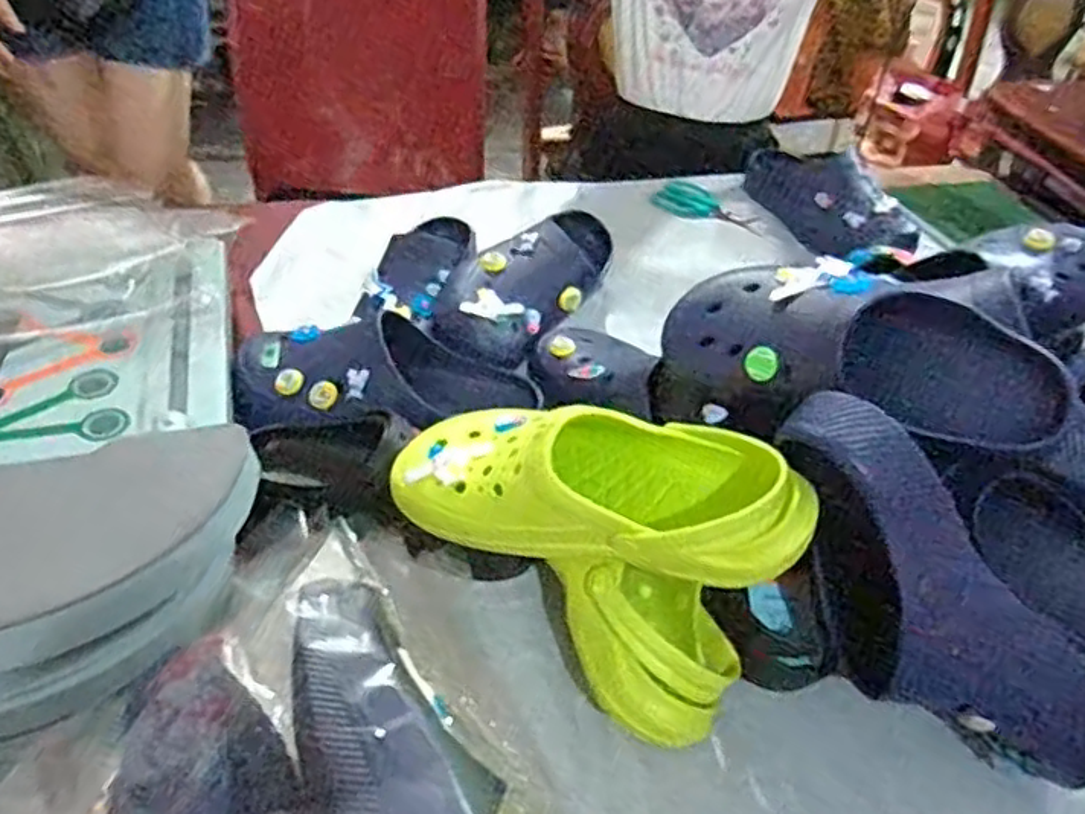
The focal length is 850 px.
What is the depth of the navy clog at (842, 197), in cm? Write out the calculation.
Edges: (748, 160), (916, 249)
Actual size ~ 24.3 cm
Apparent size = sqrt((916 - 748)**2 + (249 - 160)**2) = 190 px
Depth = focal length * actual size / apparent size = 850 * 24.3 / 190 = 108.7 cm
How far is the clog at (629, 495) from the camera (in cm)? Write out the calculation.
Edges: (393, 460), (815, 525)
Actual size ~ 28.5 cm
Apparent size = sqrt((815 - 393)**2 + (525 - 460)**2) = 427 px
Depth = focal length * actual size / apparent size = 850 * 28.5 / 427 = 56.7 cm
